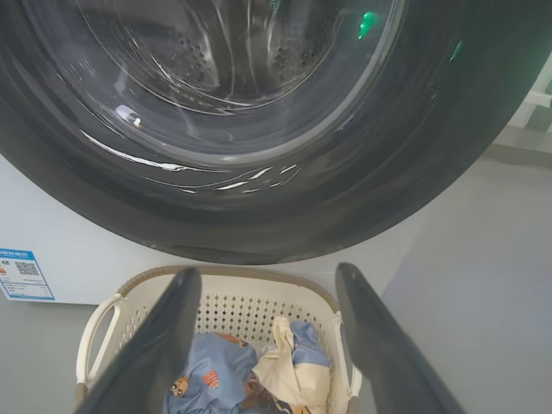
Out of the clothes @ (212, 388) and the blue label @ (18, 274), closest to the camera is the clothes.
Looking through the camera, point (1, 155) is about 0.353m away.
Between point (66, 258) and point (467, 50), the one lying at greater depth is point (66, 258).
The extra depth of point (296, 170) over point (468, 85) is 0.066m.
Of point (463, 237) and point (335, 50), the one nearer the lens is point (335, 50).
